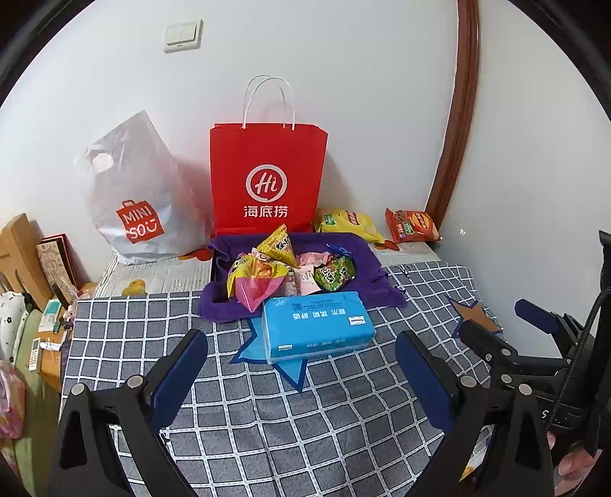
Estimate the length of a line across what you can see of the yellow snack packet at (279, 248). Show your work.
Real size ≈ 5.7 cm
Edges: (262, 253), (291, 245)
Size in pixels = √((291 − 262)² + (253 − 245)²) = 30 px
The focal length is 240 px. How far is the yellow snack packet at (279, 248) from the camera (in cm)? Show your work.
Distance from the camera = focal length × real size ÷ size in pixels = 240 × 5.7 ÷ 30 = 45.6 cm
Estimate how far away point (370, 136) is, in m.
0.553
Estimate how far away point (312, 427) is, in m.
0.249
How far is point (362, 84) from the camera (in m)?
0.453
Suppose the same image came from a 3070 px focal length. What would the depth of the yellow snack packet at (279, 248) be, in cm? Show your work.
Distance from the camera = focal length × real size ÷ size in pixels = 3070 × 5.7 ÷ 30 = 583.3 cm
